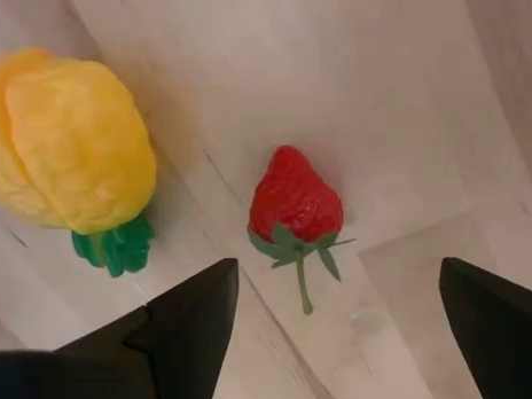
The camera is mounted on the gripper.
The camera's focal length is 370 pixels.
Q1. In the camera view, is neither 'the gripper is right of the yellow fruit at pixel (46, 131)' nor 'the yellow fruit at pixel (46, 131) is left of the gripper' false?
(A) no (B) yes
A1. (B)

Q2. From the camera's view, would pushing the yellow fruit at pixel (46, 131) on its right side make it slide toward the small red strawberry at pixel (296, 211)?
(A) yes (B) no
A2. (B)

